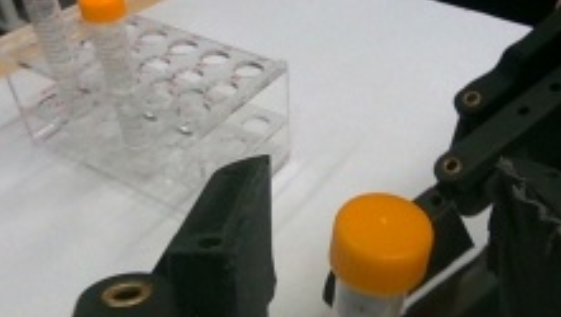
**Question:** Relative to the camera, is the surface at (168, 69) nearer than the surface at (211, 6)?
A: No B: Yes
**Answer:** B

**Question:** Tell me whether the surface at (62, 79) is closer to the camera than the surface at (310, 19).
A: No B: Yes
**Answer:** B

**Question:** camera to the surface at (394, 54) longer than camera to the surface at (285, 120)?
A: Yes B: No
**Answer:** A

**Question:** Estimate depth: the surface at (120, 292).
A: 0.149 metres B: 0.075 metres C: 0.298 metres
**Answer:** B

